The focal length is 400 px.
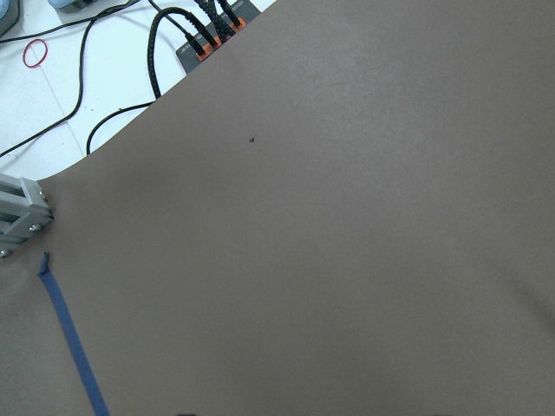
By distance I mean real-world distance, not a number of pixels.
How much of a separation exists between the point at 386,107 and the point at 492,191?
3.20 inches

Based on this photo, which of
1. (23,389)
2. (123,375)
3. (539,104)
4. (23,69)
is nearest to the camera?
(539,104)

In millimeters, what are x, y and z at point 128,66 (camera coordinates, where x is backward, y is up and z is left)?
(-465, 163, 174)

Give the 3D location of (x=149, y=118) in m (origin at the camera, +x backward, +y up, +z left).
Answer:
(-0.308, 0.068, 0.099)

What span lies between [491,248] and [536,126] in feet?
0.24

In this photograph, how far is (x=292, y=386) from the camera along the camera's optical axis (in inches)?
9.21

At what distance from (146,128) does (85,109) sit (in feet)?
0.70

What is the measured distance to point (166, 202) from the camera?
0.29 metres

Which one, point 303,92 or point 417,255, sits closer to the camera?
point 417,255

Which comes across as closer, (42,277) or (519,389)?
(519,389)

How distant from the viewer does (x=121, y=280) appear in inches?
11.21

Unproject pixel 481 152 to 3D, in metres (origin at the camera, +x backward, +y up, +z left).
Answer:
(-0.232, 0.032, -0.117)

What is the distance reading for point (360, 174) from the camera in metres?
0.25

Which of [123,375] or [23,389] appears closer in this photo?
[123,375]

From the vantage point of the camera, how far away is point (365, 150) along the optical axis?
0.25 metres

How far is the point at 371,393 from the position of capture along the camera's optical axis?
0.723 ft

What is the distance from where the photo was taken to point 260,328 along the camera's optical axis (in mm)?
248

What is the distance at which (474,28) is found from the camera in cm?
24.9

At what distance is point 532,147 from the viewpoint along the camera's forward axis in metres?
0.22

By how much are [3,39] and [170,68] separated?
0.960 ft

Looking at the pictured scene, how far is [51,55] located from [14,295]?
0.34m

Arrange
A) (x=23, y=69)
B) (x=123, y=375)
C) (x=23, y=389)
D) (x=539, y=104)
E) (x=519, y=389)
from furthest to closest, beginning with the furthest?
(x=23, y=69)
(x=23, y=389)
(x=123, y=375)
(x=539, y=104)
(x=519, y=389)

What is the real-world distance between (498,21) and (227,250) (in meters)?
0.22
